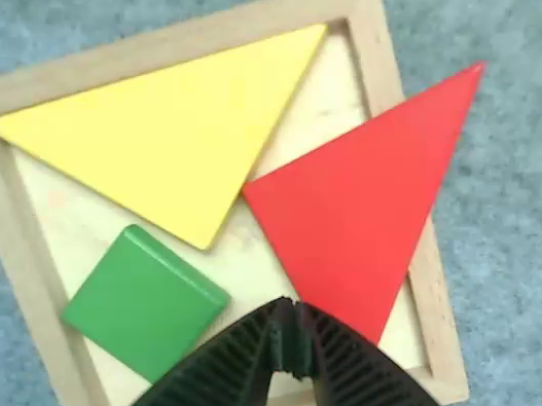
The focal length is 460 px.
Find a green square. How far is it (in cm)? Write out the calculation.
Location: (144, 302)
Opposite edges: (110, 353), (181, 258)
Size in the image = √((181 - 110)² + (353 - 258)²) = 119 px
Physical size ≈ 3.5 cm
Depth = focal length × physical size / size in the image = 460 × 3.5 / 119 = 13.5 cm
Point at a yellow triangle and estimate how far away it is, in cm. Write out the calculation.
Location: (161, 133)
Opposite edges: (153, 72), (204, 247)
Size in the image = √((204 - 153)² + (247 - 72)²) = 182 px
Physical size ≈ 4.8 cm
Depth = focal length × physical size / size in the image = 460 × 4.8 / 182 = 12.1 cm
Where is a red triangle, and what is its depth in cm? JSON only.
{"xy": [357, 218], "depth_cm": 12.4}
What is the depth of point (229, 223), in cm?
13.5
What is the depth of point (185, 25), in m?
0.119
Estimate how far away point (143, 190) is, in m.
0.125
